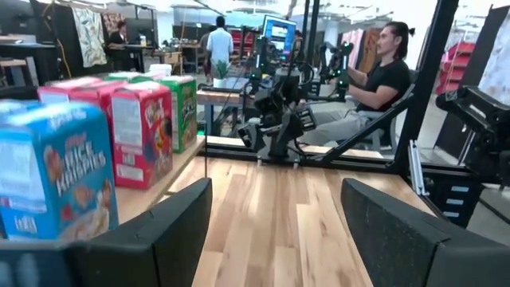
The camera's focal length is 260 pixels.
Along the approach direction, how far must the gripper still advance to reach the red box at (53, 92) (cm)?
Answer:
20.1 centimeters
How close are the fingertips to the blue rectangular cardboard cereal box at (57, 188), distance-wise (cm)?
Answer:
16.7 centimeters
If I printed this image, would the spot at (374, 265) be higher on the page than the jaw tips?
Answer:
no
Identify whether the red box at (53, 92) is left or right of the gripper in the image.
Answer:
left
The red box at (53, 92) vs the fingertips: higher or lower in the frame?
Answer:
higher
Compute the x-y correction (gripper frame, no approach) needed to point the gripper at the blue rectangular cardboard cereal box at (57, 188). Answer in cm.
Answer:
15.1 centimeters to the left; 3.5 centimeters down
